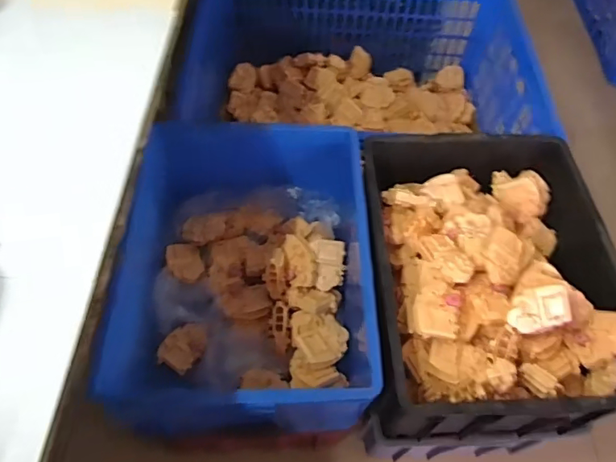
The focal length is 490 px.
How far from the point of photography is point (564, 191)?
950 millimetres

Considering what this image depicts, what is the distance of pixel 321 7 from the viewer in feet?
4.498

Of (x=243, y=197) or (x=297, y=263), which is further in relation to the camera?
(x=243, y=197)

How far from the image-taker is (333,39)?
1.443 m

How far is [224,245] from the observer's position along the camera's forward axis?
1.010 metres

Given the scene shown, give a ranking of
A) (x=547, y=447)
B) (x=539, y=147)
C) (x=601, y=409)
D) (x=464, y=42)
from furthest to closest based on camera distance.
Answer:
1. (x=464, y=42)
2. (x=547, y=447)
3. (x=539, y=147)
4. (x=601, y=409)

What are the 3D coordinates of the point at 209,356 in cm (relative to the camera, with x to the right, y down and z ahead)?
(-17.4, 22.4, 87.9)

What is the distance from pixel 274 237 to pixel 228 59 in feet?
2.102

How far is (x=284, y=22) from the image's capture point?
1381mm

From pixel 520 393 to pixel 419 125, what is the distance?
80.6 centimetres

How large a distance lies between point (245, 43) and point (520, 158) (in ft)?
2.698

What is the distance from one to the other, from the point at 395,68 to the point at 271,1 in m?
0.424

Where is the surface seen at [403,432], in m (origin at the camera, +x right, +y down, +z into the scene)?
(0.164, 0.348, 0.848)

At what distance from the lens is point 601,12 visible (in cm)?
188.4

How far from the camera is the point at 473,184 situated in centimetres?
101.2

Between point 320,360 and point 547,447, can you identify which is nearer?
point 320,360

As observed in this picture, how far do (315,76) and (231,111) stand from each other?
0.259 metres

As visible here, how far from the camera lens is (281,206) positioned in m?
1.057

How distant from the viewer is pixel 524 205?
0.940 meters

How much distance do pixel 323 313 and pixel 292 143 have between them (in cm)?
35.6

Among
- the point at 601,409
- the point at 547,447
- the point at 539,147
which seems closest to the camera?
the point at 601,409

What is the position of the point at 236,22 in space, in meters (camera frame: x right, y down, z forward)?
(-0.193, -0.563, 1.343)
